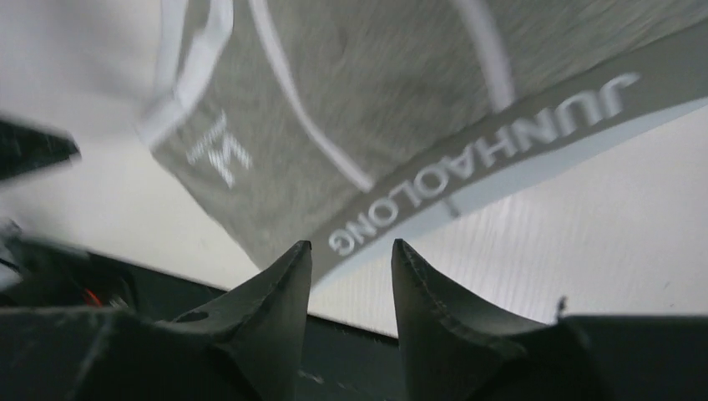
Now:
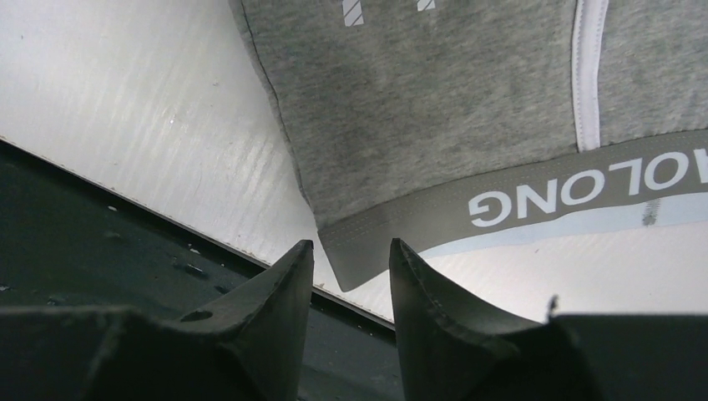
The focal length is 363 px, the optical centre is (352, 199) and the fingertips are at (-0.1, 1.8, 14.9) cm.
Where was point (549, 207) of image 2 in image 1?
[374, 230]
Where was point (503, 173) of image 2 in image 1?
[334, 219]
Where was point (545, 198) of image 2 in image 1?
[367, 226]
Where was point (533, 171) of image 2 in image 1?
[348, 213]
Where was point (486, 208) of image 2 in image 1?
[339, 243]
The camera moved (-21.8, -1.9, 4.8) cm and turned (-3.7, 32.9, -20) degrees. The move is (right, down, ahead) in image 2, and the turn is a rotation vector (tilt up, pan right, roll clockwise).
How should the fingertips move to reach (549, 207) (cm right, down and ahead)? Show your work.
Same point in image 1: (374, 230)
Lens distortion: small
Corrected for the turn = (374, 230) rotated by (3.7, -32.9, 20) degrees = (142, 175)
Disparity in x = 142 - 549 = -407 px
Pixels from centre = 142 - 352 = -210 px
Depth = (focal length * move right - pixels from centre * move ahead) / disparity = (363 * (-21.8) - (-210) * 4.8) / (-407) = (-7913.4 - (-1008)) / (-407) = -6905.4 / (-407) = 17.0 cm
Right of the camera = (x - centre x) * depth / focal length = (549 - 352) * 17.0 / 363 = 9.2 cm
Down from the camera = (y - centre y) * depth / focal length = (207 - 199) * 17.0 / 363 = 0.4 cm
From the fingertips = (right, down, depth) - fingertips = (9.2, 0.4, 17.0) - (-0.1, 1.8, 14.9) = (9.3, -1.4, 2.1) cm
Between the fingers? no
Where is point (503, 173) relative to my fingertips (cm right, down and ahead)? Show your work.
Same point in image 1: (334, 219)
Lens distortion: small
Corrected for the turn = (334, 219) rotated by (3.7, -32.9, 20) degrees = (93, 145)
Disparity in x = 93 - 503 = -410 px
Pixels from centre = 93 - 352 = -259 px
Depth = (focal length * move right - pixels from centre * move ahead) / disparity = (363 * (-21.8) - (-259) * 4.8) / (-410) = (-7913.4 - (-1243.2)) / (-410) = -6670.2 / (-410) = 16.3 cm
Right of the camera = (x - centre x) * depth / focal length = (503 - 352) * 16.3 / 363 = 6.8 cm
Down from the camera = (y - centre y) * depth / focal length = (173 - 199) * 16.3 / 363 = -1.2 cm
From the fingertips = (right, down, depth) - fingertips = (6.8, -1.2, 16.3) - (-0.1, 1.8, 14.9) = (6.9, -3.0, 1.4) cm
Between the fingers? no
